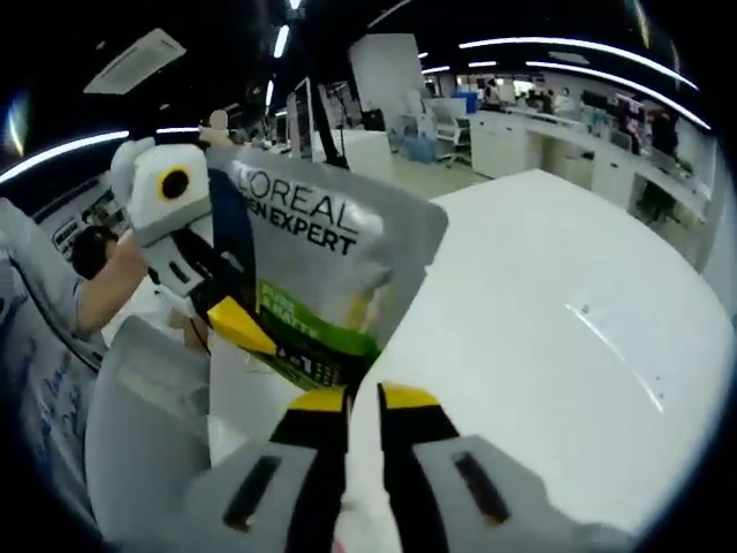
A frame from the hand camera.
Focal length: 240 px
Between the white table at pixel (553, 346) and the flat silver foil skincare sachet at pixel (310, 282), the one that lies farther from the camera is the white table.
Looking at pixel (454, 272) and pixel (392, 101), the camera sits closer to pixel (454, 272).
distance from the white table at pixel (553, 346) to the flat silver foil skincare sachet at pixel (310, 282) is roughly 13 inches
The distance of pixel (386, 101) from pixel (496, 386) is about 168 inches.
